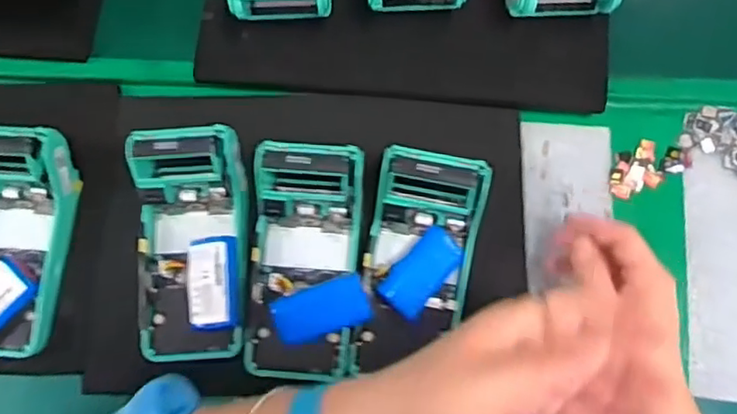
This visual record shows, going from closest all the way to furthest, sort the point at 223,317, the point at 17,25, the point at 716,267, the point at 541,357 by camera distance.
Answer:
1. the point at 541,357
2. the point at 223,317
3. the point at 716,267
4. the point at 17,25

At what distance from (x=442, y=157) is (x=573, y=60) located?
164 mm

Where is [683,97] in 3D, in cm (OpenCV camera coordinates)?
(26.7, -9.3, 51.5)

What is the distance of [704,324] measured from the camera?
1.540 ft

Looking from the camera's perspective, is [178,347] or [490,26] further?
[490,26]

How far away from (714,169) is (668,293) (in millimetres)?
158

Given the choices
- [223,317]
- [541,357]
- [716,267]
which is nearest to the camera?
[541,357]

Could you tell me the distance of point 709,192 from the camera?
49.3 centimetres

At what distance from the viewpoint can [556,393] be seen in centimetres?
30.8

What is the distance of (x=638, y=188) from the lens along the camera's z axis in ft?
1.628

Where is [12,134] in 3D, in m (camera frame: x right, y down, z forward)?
(-0.262, -0.053, 0.445)

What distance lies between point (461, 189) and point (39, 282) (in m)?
0.325

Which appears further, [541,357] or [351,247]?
[351,247]

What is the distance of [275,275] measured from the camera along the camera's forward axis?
1.484ft

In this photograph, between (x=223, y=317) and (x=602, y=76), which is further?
(x=602, y=76)

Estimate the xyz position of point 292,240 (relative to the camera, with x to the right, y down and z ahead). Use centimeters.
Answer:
(-6.0, 2.6, 47.4)

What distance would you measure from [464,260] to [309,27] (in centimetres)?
24.1

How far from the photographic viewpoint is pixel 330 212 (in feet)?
1.487

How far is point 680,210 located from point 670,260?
0.140 feet

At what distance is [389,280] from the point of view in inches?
17.22

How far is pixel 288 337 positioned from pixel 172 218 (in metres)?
0.138

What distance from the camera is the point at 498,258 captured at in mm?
481

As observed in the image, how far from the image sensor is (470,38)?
0.519 metres
